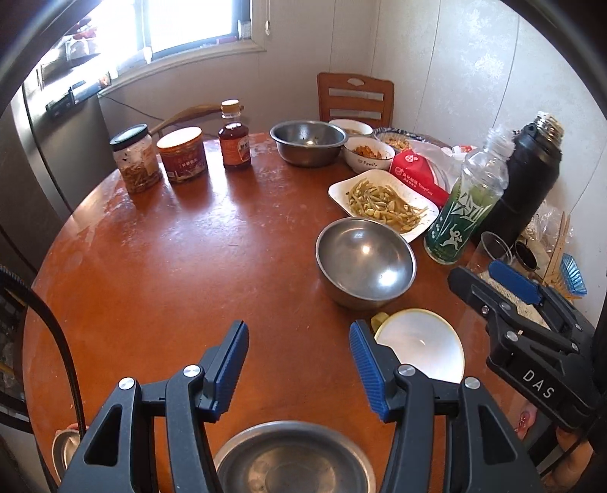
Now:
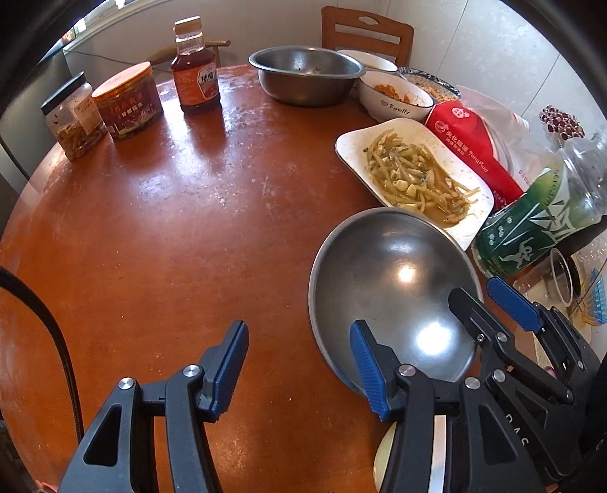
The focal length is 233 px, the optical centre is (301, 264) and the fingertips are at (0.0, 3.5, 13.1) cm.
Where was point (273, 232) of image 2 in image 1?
[287, 253]
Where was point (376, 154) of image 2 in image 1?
[354, 195]
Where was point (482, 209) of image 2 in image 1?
[428, 219]
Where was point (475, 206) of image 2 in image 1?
[424, 218]
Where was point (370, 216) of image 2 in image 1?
[344, 223]
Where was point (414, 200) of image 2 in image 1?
[379, 219]
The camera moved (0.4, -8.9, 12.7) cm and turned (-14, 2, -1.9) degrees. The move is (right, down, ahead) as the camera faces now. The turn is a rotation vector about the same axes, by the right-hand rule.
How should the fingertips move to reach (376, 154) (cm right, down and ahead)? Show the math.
Same point in image 1: (354, 195)
Lens distortion: too large to triangulate
Depth by eye ~ 21.7 cm
Right of the camera ~ 7.9 cm
Down from the camera ~ -11.6 cm
From the fingertips = (right, down, depth) - fingertips = (7.9, -11.6, 21.7) - (0.0, 3.5, 13.1) = (7.9, -15.1, 8.6) cm
Would the fingertips close on that exact spot? no
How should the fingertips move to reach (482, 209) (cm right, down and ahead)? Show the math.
Same point in image 1: (428, 219)
Lens distortion: too large to triangulate
Depth by eye ~ 19.6 cm
Right of the camera ~ 20.1 cm
Down from the camera ~ -6.1 cm
From the fingertips = (right, down, depth) - fingertips = (20.1, -6.1, 19.6) - (0.0, 3.5, 13.1) = (20.1, -9.6, 6.5) cm
Would the fingertips close on that exact spot? no
